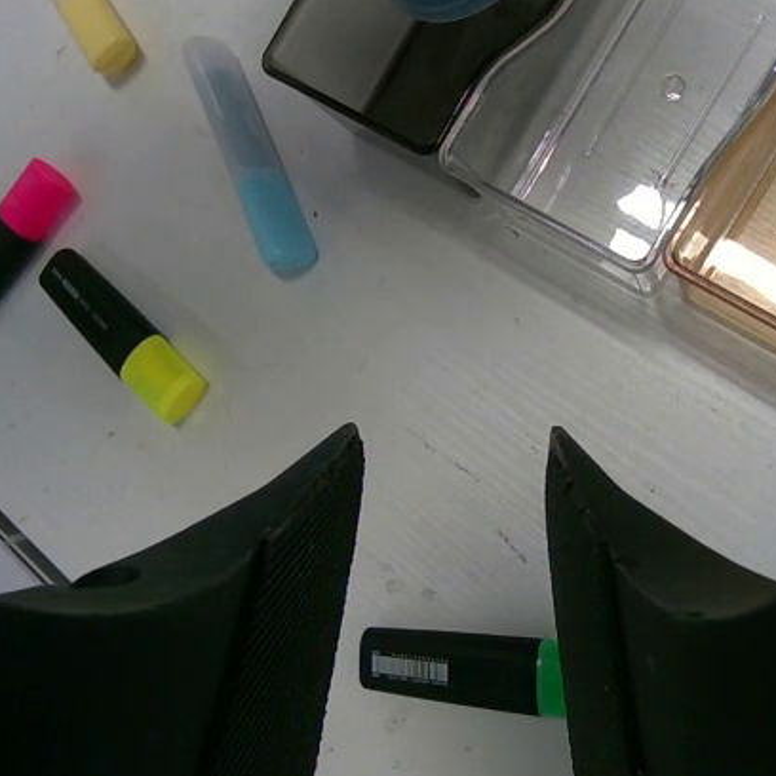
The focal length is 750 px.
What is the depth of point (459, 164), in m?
0.251
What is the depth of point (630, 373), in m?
0.285
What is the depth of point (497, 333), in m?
0.301
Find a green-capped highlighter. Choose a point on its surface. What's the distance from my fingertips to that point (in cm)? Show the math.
Where the fingertips would meet: at (451, 442), depth ≈ 14.9 cm
Green-capped highlighter: at (455, 672), depth ≈ 27.7 cm
Forward = object depth − fingertip depth = 27.7 − 14.9 = 12.8 cm
Right of the fingertips ≈ -0.4 cm
Down from the fingertips ≈ 10.0 cm
Straight-line distance = √(forward² + right² + down²) = √(12.8² + (-0.4)² + 10.0²) = 16.2 cm
